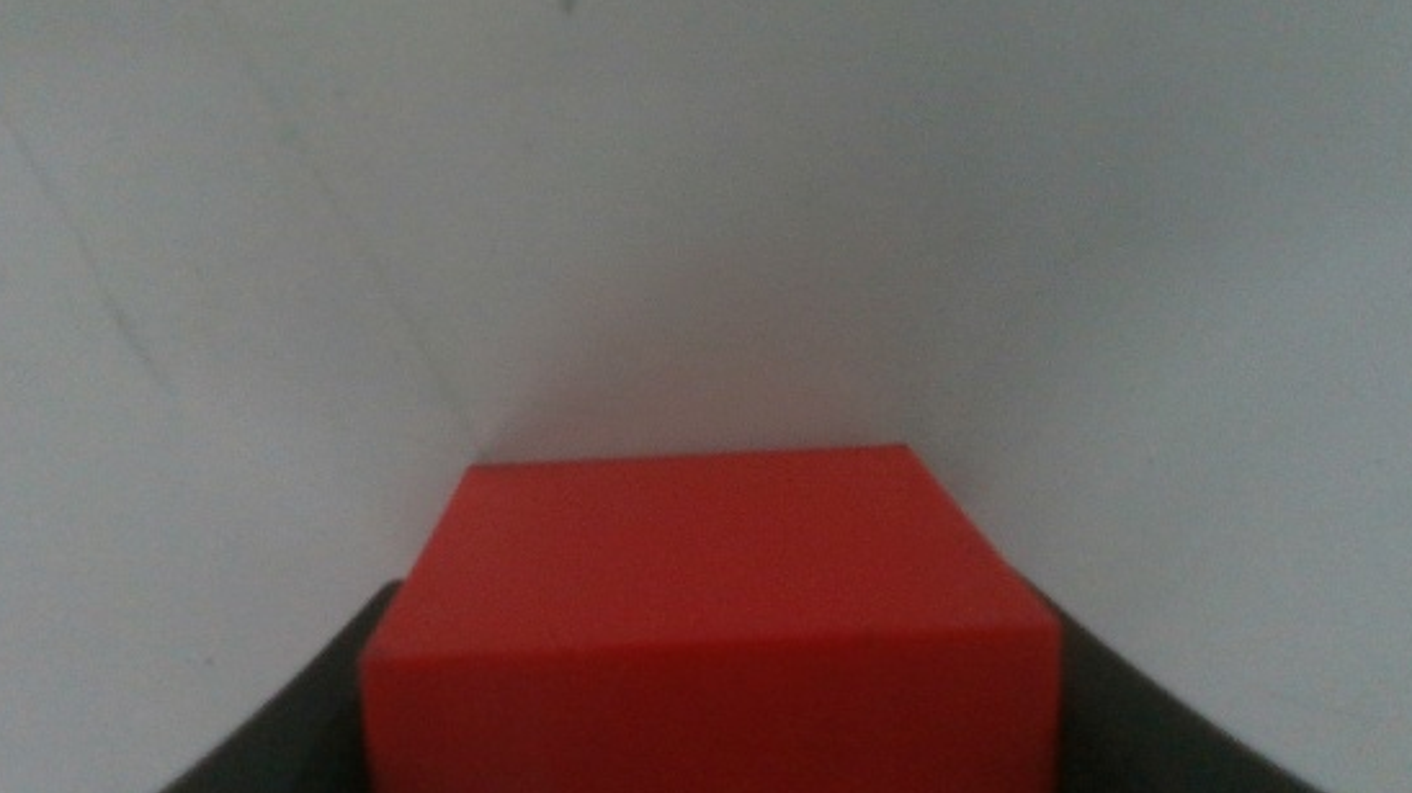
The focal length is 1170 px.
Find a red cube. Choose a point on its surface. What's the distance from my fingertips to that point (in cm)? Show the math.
Where the fingertips would meet: at (702, 675), depth ≈ 11.9 cm
Red cube: at (720, 642), depth ≈ 9.3 cm
Forward = object depth - fingertip depth = 9.3 - 11.9 = -2.6 cm
Right of the fingertips ≈ 0.1 cm
Down from the fingertips ≈ -0.9 cm
Total distance = sqrt(forward^2 + right^2 + down^2) = sqrt((-2.6)^2 + 0.1^2 + (-0.9)^2) = 2.8 cm
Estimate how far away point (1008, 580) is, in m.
0.11
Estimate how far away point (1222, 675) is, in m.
0.15
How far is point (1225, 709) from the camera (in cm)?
15.3
